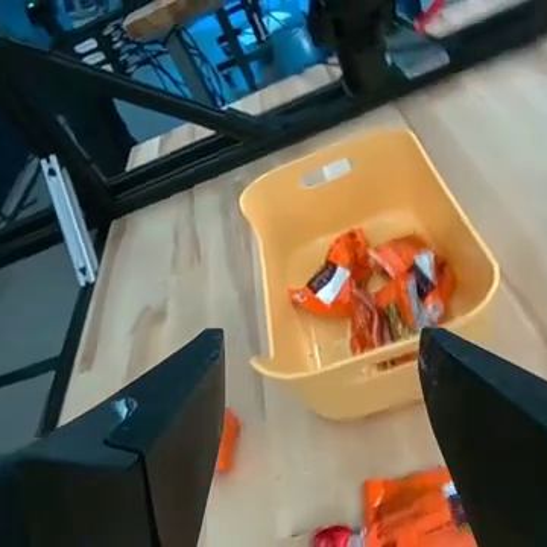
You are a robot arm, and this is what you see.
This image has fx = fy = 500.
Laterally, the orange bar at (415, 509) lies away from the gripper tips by 53 millimeters right.
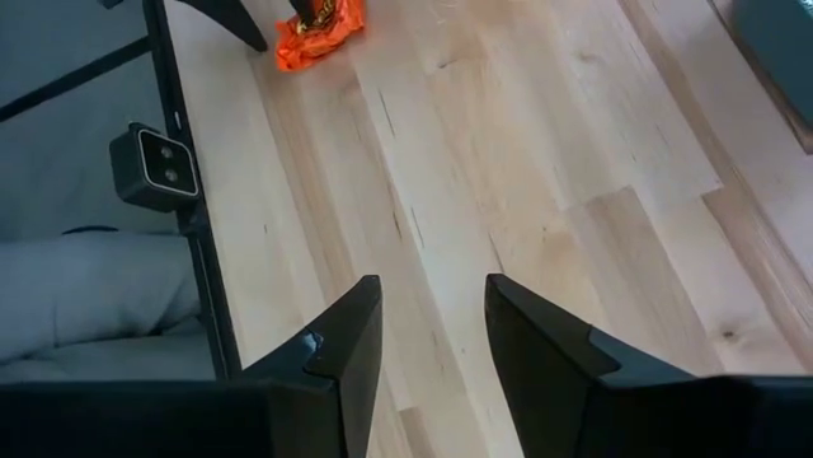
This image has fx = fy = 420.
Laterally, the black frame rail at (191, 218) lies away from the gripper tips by 167 millimeters left.
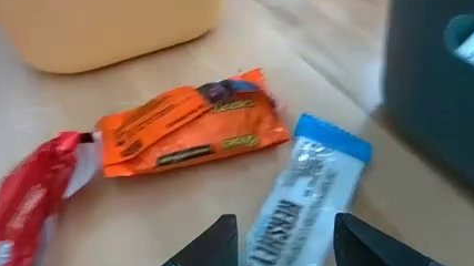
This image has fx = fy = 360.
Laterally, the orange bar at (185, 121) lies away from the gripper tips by 42 millimeters left.
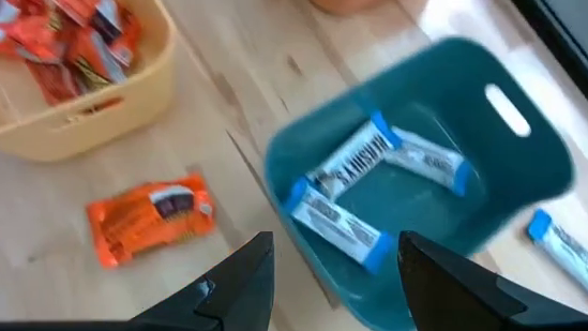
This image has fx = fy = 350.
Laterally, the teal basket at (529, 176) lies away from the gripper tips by 158 millimeters right.
